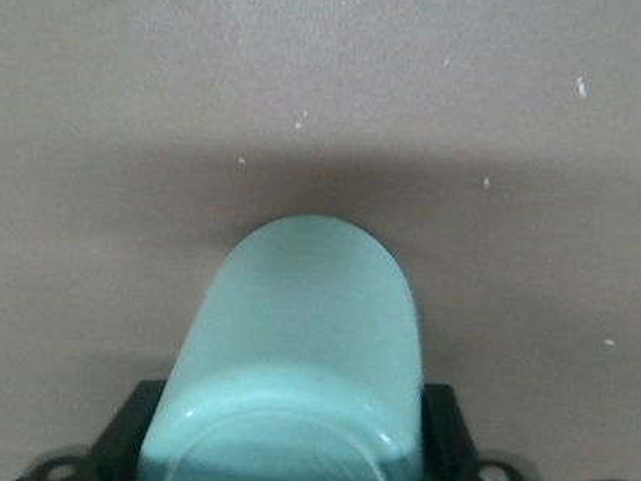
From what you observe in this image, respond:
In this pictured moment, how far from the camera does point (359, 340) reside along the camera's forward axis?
136mm

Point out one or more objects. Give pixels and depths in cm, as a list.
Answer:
- pale mint green cup (297,347): 12.7 cm

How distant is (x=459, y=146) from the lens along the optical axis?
183mm

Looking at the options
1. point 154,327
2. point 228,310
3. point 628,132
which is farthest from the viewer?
point 154,327

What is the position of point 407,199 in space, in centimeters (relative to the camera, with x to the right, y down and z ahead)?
(2.7, -1.3, 18.7)

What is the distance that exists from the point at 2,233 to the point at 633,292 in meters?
0.197

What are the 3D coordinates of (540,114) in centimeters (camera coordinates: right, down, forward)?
(6.5, -3.7, 17.9)

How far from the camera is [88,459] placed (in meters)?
0.126

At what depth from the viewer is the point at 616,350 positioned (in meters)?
0.195

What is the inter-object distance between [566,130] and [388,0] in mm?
65

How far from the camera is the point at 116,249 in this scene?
0.195 meters

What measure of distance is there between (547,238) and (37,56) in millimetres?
163

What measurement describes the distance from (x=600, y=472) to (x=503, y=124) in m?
0.118

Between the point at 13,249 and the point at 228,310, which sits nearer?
the point at 228,310

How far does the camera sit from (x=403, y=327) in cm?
15.9

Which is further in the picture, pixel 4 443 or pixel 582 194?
pixel 4 443

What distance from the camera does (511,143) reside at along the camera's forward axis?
18.2 cm

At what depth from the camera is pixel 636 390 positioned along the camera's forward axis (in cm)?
19.8
